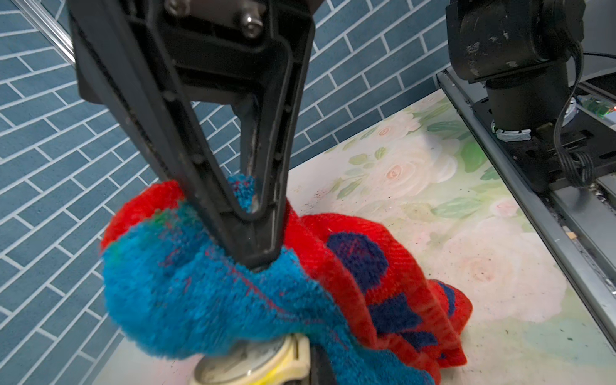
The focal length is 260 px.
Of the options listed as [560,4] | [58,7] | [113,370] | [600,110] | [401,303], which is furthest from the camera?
[58,7]

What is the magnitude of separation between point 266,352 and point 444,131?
409mm

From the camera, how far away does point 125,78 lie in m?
0.064

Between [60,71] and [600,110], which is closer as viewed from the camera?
[600,110]

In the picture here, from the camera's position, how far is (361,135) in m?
0.564

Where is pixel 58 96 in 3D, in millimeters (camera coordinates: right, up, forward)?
(-589, 213, 611)

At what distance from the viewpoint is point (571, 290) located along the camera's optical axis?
0.175m

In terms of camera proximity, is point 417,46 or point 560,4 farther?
point 417,46

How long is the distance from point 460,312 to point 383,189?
21.3cm

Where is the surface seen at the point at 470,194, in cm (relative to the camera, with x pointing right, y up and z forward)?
(17.5, -0.3, 28.1)

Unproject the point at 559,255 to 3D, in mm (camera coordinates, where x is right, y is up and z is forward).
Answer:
(189, -44, 196)

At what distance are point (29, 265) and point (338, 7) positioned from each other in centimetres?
74.5

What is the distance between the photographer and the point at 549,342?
0.531ft

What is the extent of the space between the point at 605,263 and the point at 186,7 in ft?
0.893

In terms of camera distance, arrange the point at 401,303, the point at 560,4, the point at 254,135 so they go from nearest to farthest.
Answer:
the point at 254,135
the point at 401,303
the point at 560,4

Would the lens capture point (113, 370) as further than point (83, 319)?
No

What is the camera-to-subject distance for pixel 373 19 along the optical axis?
0.516m

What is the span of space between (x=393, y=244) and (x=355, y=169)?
1.207 ft

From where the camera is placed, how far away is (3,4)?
23.13 inches

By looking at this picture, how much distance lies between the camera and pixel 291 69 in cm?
8.4

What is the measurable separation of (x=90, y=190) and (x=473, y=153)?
771mm

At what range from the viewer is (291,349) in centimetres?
7.0

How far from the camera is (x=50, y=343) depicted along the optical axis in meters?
0.461
